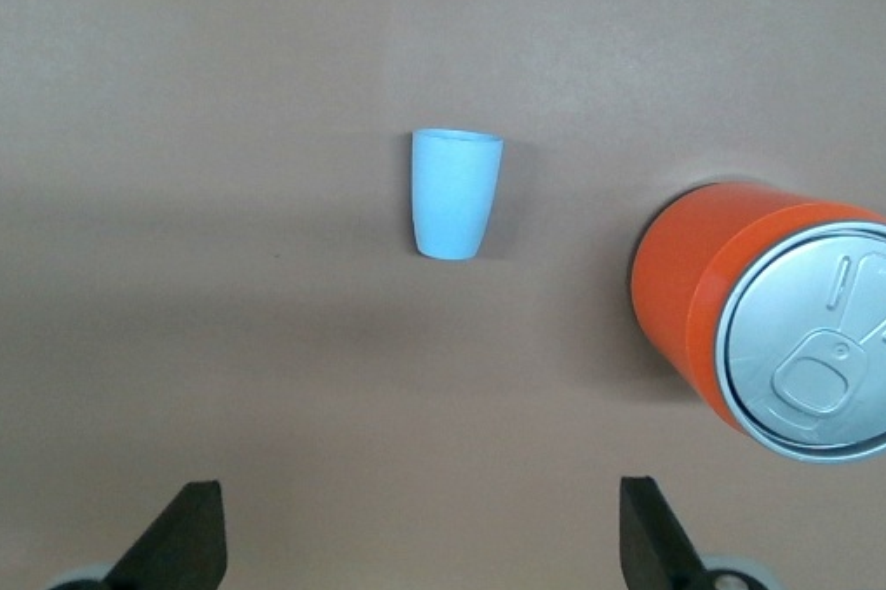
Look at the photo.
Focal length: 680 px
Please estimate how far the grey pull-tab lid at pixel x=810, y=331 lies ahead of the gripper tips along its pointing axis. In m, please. Something like 0.265 metres.
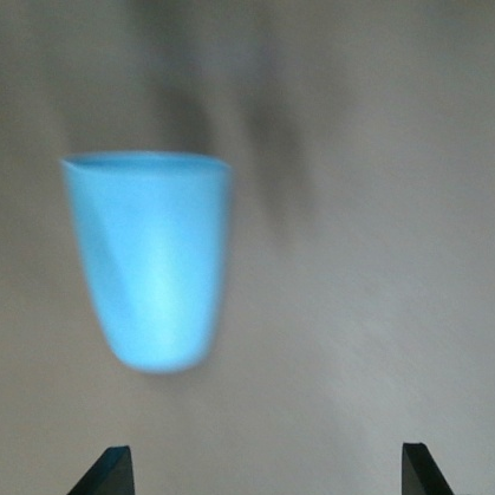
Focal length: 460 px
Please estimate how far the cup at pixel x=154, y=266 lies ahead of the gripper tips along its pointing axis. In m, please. Something like 0.056 metres.
